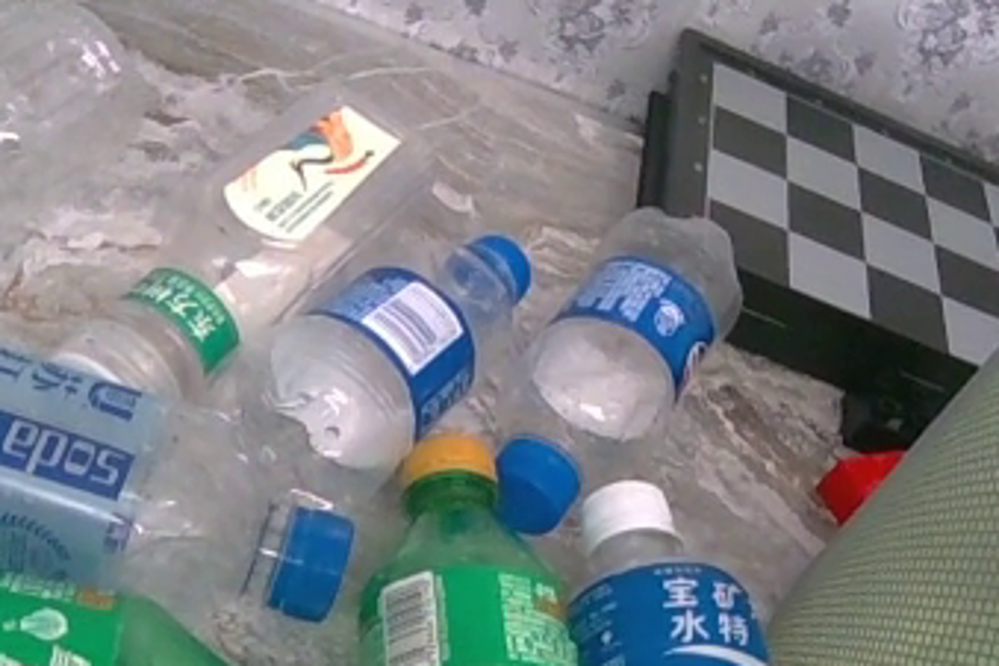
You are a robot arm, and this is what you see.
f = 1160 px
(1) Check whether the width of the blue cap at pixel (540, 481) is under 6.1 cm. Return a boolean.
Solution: true
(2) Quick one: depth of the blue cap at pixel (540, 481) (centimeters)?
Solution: 38.3
